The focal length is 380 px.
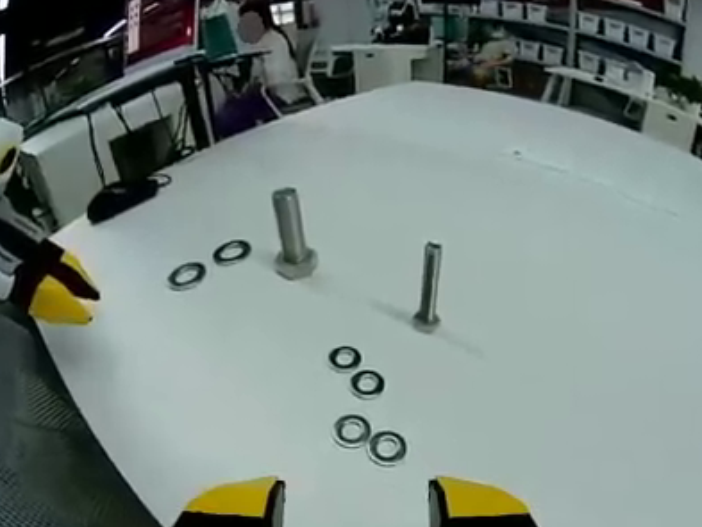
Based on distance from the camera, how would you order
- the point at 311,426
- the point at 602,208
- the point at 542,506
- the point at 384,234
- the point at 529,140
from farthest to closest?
the point at 529,140, the point at 602,208, the point at 384,234, the point at 311,426, the point at 542,506

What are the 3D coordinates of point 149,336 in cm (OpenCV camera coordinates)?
(-15.2, 5.1, 25.2)

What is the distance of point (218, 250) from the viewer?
34.0 cm

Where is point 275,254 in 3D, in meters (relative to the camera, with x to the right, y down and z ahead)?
(-0.065, -0.009, 0.326)

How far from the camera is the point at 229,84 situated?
2071 millimetres

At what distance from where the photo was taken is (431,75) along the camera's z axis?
338.3 centimetres

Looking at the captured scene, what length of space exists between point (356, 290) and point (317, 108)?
665 millimetres

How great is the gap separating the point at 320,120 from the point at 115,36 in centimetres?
453.2

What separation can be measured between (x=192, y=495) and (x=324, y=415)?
0.085 metres

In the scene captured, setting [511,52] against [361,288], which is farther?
[511,52]

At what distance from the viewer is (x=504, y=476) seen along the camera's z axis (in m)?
0.154

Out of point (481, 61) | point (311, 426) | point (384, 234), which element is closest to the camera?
point (311, 426)

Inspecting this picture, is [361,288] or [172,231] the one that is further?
[172,231]

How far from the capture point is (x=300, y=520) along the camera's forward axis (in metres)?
0.144

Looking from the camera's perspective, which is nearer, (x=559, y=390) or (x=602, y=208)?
(x=559, y=390)

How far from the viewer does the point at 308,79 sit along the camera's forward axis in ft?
7.304

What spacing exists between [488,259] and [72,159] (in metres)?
2.271

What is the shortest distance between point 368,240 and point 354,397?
0.538 feet

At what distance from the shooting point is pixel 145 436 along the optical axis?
0.182 m

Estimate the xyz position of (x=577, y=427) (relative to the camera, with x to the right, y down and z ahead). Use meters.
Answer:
(0.129, 0.087, 0.169)

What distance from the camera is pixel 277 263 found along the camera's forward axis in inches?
11.69

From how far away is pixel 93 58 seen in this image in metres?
3.254

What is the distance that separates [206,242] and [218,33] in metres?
2.070
